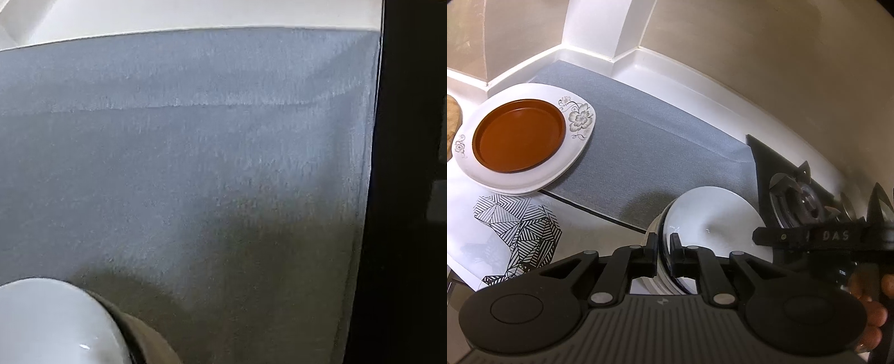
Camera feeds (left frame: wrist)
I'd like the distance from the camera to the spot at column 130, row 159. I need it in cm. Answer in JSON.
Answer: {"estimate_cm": 34.2}
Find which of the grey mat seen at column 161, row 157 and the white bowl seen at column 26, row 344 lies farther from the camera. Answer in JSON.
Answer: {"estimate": "grey mat"}
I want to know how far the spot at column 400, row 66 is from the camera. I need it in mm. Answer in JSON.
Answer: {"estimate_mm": 331}
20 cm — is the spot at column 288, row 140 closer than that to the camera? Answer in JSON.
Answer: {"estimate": false}
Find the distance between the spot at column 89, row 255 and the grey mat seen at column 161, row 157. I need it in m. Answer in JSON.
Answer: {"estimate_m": 0.083}
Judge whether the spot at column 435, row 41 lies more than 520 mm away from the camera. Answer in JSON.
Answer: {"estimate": false}
